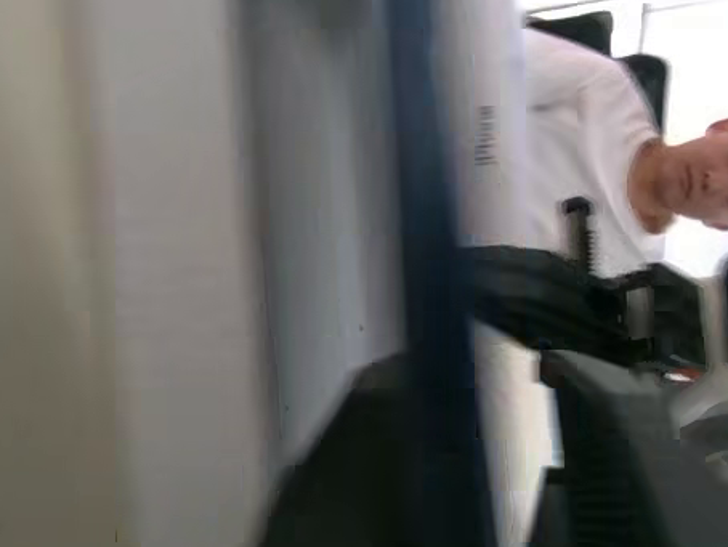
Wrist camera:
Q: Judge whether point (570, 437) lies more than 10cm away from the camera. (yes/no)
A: No.
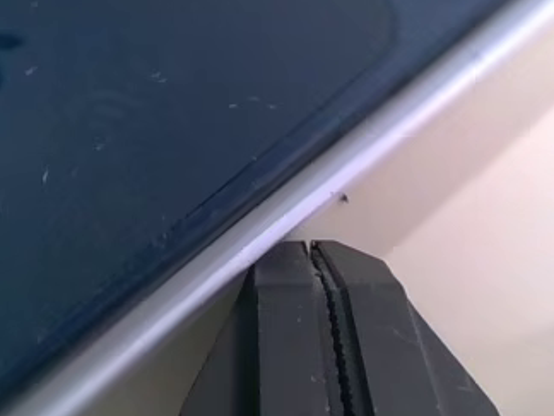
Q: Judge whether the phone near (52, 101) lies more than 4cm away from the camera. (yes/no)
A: Yes.
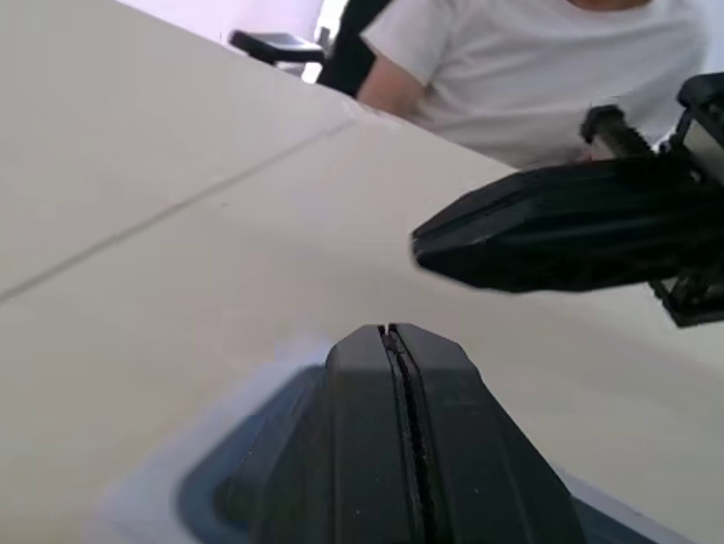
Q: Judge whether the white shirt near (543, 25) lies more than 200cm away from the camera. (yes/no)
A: No.
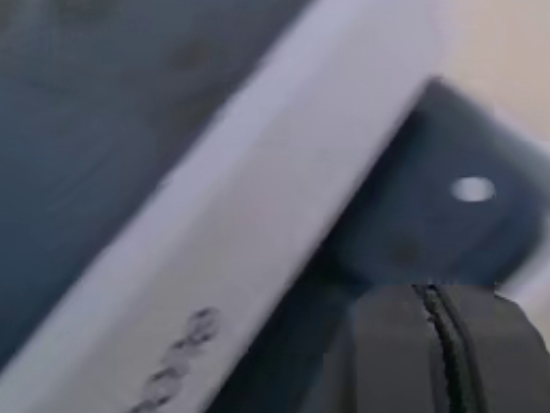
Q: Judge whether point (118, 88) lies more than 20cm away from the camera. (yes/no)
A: No.
